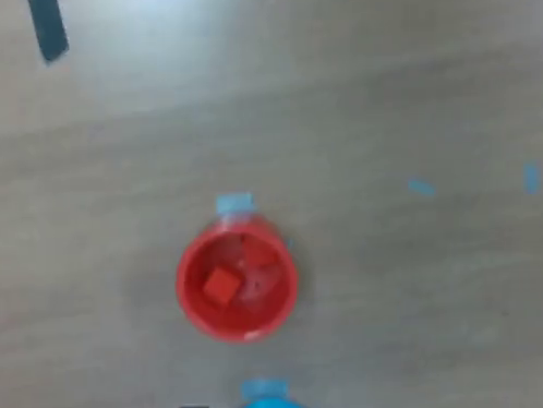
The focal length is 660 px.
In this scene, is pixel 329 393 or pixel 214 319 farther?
pixel 329 393

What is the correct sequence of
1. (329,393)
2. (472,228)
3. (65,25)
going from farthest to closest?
(329,393) → (472,228) → (65,25)

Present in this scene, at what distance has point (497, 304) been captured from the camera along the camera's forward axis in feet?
1.981

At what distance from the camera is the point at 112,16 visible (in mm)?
540

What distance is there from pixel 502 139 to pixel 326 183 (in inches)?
5.95

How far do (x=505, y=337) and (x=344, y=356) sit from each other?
14.6 centimetres

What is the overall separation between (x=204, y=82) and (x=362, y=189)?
0.163m

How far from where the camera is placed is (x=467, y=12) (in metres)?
0.541

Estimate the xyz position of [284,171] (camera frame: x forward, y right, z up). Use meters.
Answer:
(0.572, 0.011, 0.028)

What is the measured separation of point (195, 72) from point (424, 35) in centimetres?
18.9

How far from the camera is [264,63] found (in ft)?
1.803

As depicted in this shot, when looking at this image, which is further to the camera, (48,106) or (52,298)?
(52,298)

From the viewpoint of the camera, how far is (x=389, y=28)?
543mm

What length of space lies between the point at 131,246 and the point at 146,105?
0.125 m

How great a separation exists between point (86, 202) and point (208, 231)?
0.428 feet

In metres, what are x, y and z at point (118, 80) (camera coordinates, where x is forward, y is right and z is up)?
(0.552, -0.127, 0.103)

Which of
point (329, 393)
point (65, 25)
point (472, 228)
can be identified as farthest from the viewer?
point (329, 393)

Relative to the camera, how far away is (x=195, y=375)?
0.619m

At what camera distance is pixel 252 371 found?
618 mm

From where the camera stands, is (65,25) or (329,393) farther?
(329,393)

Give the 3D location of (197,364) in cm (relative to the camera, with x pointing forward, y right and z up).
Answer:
(61.6, -6.8, -14.8)

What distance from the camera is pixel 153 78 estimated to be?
1.810 feet

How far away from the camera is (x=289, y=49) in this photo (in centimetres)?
54.7
